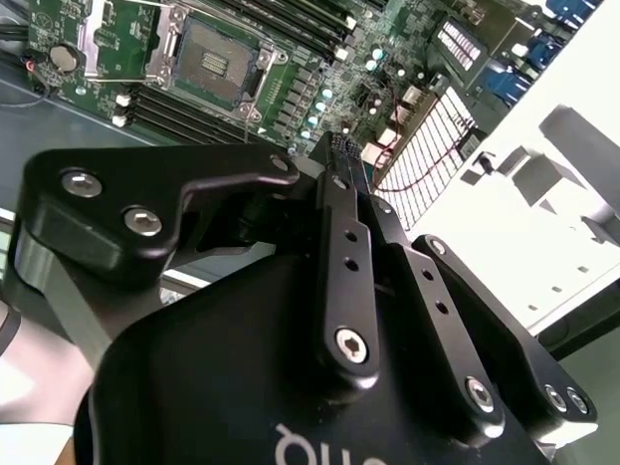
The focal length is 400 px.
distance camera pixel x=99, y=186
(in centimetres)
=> 7.6 centimetres
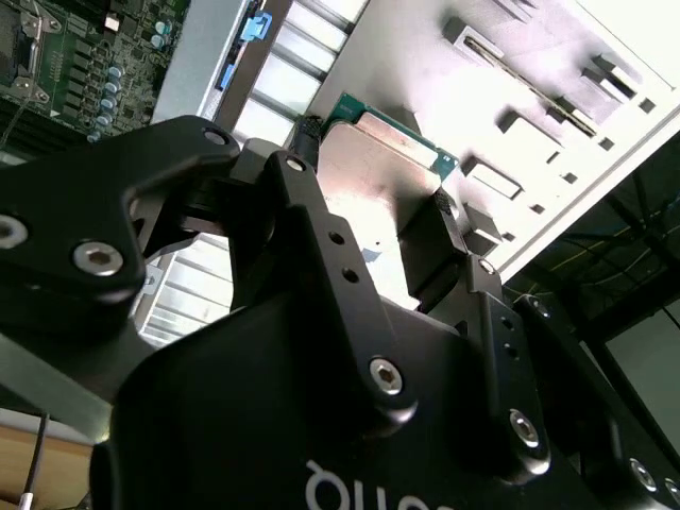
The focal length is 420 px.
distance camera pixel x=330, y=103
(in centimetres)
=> 33.7 centimetres
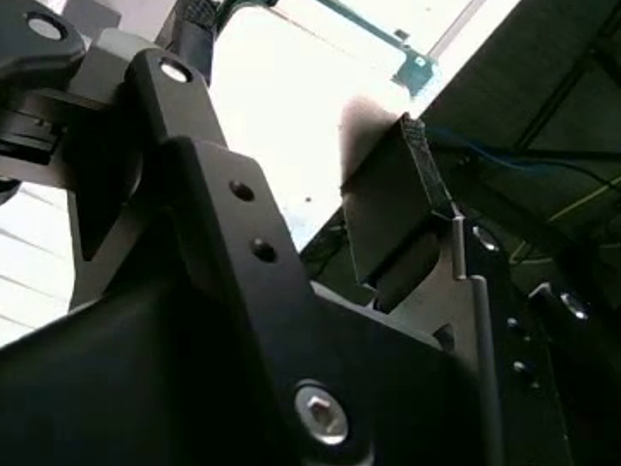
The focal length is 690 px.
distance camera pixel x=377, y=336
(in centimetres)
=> 9.7 centimetres
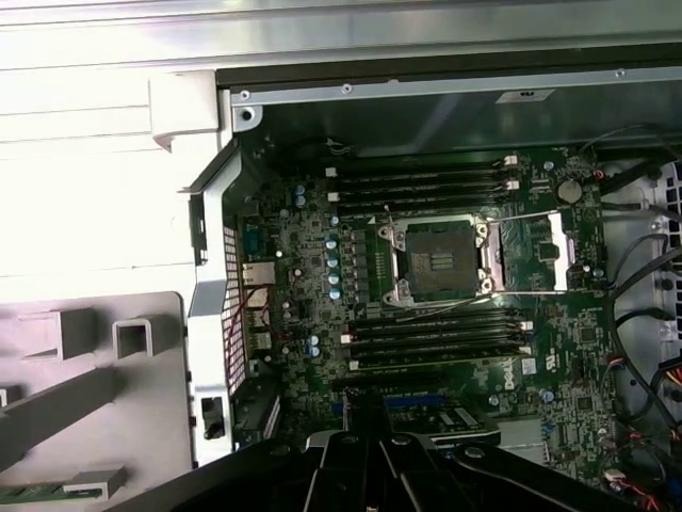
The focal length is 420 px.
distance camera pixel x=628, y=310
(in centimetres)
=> 36.8 centimetres
